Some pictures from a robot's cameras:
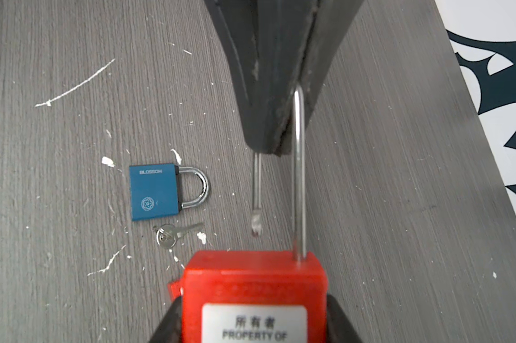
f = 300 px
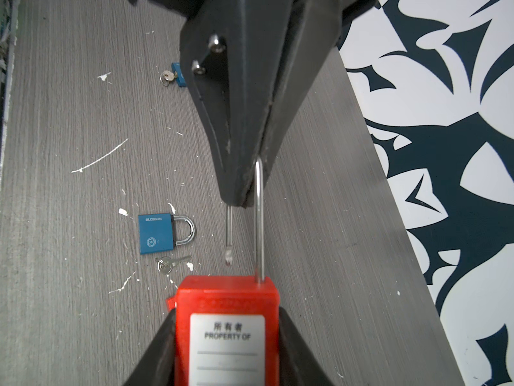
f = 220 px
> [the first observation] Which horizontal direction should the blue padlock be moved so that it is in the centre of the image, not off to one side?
right
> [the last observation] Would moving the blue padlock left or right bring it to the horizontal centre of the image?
right
